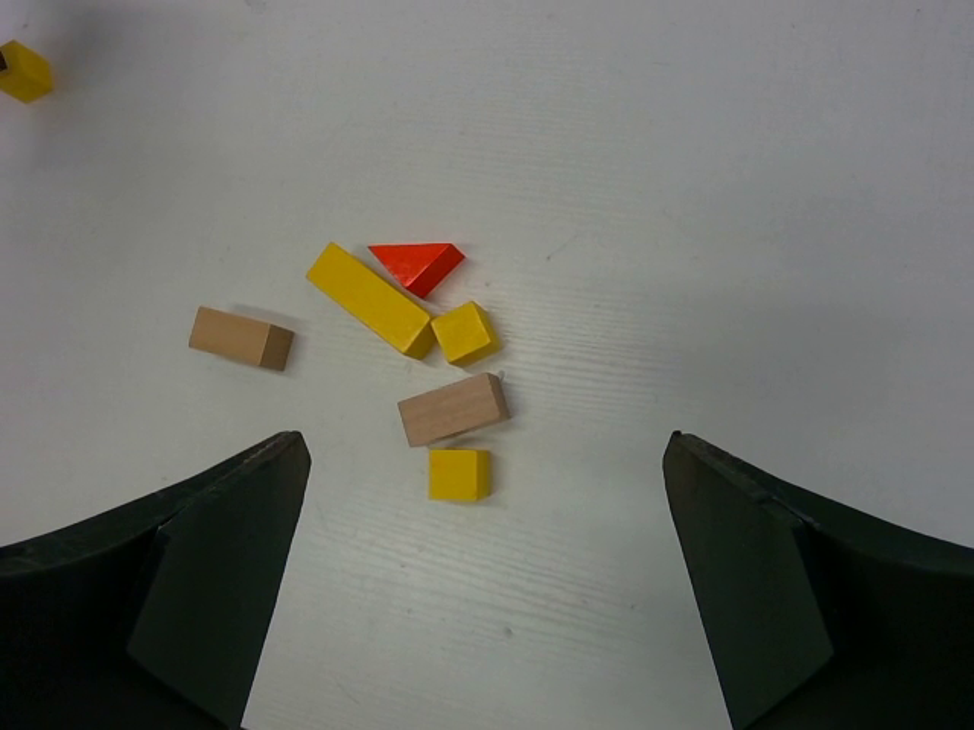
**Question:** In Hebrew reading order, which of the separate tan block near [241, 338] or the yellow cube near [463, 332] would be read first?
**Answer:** the yellow cube

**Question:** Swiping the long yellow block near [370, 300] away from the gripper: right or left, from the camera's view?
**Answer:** left

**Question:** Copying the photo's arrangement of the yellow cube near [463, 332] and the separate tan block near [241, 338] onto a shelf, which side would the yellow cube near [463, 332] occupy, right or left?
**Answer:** right

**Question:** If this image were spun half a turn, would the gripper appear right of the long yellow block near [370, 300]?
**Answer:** no

